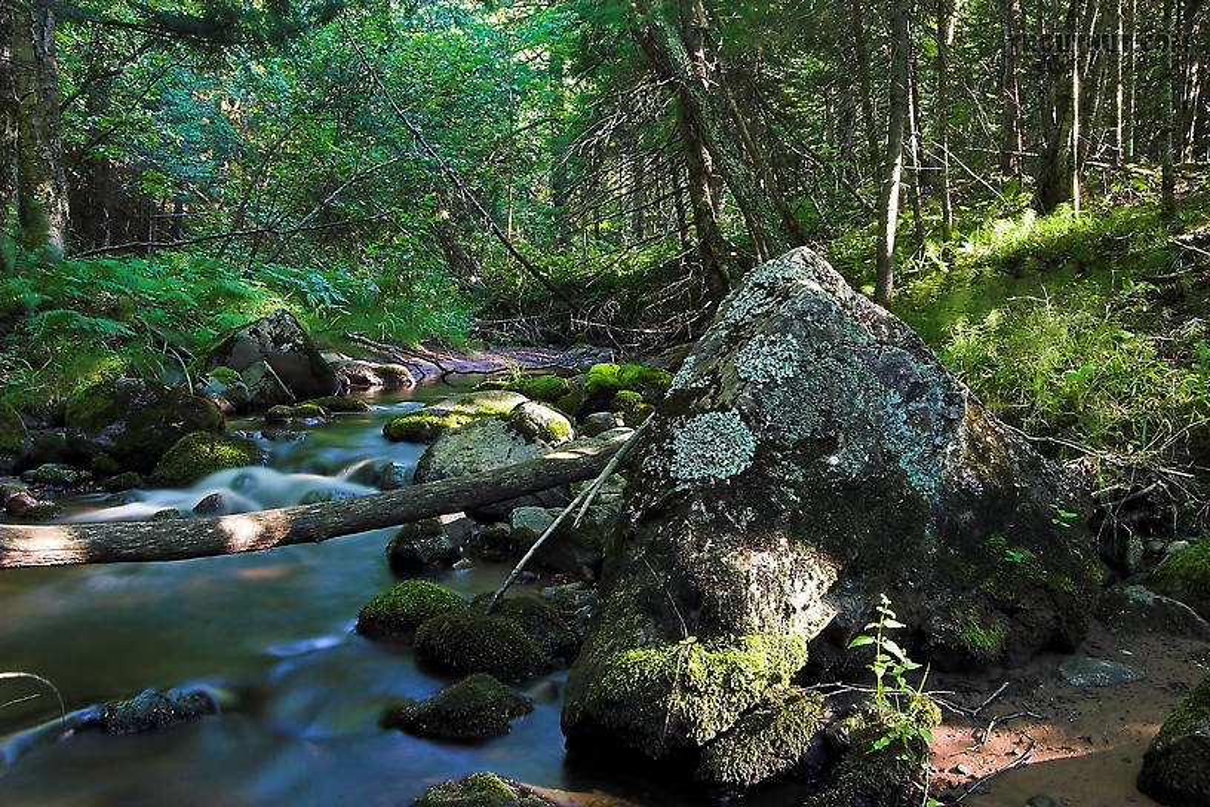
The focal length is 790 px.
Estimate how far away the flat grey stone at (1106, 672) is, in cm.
324.0
